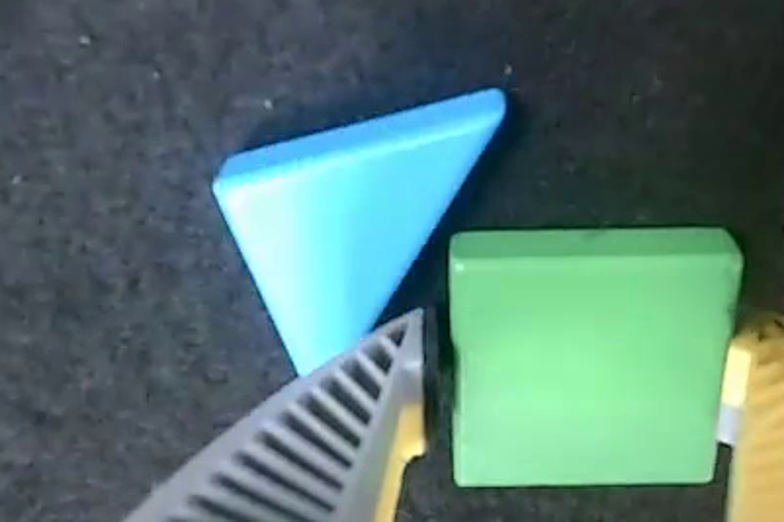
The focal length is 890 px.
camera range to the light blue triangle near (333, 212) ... 10.5 centimetres
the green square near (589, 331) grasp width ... 3.4 centimetres
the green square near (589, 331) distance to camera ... 11.1 centimetres
